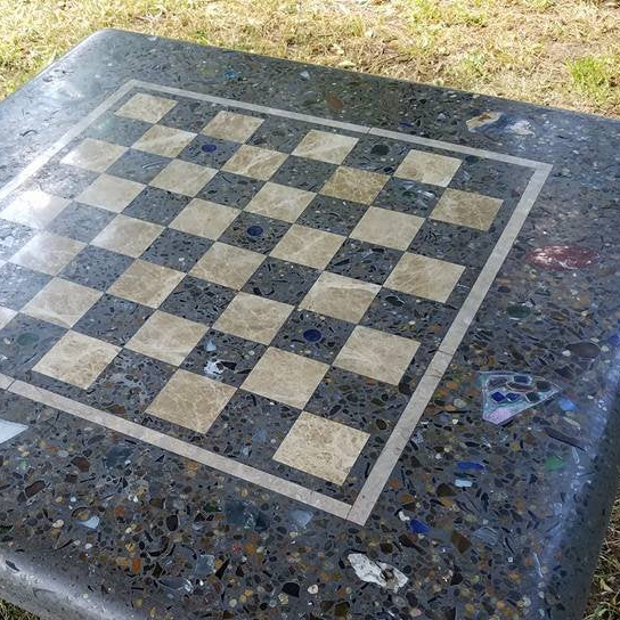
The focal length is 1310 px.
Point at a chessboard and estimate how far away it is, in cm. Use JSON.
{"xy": [226, 286], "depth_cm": 102.0}
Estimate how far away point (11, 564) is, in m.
0.85
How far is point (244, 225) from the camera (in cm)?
108.0
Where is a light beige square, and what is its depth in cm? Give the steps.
Position in the image: (321, 448)
Opposite edges: (280, 443), (361, 449)
Span in the image = √((361 − 280)² + (449 − 443)²) = 81 px
True span ≈ 5.5 cm
Distance from the camera = focal length × true span / span in the image = 1310 × 5.5 / 81 = 89.0 cm
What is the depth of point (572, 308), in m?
0.98
